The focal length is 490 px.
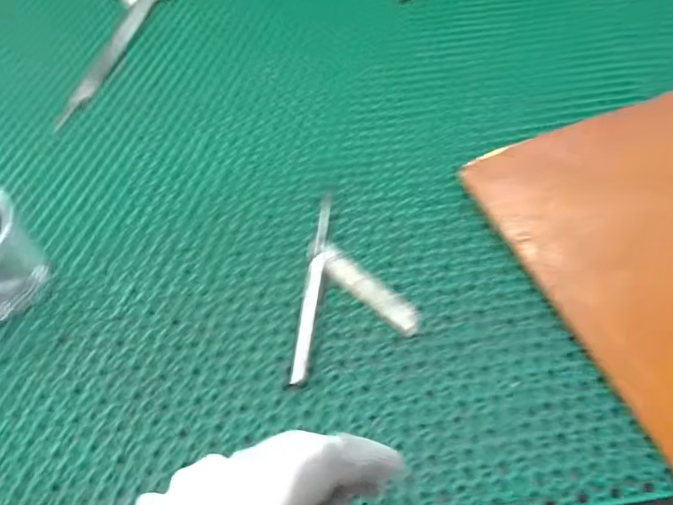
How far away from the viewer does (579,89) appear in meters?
0.511

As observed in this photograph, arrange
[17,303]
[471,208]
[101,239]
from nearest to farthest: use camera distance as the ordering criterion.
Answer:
[17,303], [101,239], [471,208]

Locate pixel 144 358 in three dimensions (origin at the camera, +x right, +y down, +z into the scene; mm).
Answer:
(-134, 74, 320)

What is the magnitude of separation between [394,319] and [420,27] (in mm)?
339

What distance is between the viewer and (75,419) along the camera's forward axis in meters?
0.292

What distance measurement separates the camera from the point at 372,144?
0.452 m

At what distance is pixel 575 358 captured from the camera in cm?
35.2

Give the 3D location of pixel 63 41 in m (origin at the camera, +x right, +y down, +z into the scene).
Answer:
(-0.348, -0.267, 0.616)

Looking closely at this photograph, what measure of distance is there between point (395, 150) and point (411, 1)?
22.1 centimetres

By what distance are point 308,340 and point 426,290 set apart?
98 millimetres

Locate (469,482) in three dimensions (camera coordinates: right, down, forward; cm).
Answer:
(8.1, 14.1, 29.7)

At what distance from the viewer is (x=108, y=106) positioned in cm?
44.8

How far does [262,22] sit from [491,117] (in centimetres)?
25.2

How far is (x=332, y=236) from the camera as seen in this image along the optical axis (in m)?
0.389

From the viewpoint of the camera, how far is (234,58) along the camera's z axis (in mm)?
502

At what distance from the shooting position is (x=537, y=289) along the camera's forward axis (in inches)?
14.75

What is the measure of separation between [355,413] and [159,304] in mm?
161

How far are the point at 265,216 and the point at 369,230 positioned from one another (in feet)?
0.275

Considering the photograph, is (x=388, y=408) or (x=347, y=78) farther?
(x=347, y=78)

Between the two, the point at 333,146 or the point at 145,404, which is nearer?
the point at 145,404

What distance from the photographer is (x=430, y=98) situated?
48.6 centimetres

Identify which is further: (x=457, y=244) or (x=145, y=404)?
(x=457, y=244)

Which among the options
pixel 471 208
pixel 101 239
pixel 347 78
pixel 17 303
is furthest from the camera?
pixel 347 78
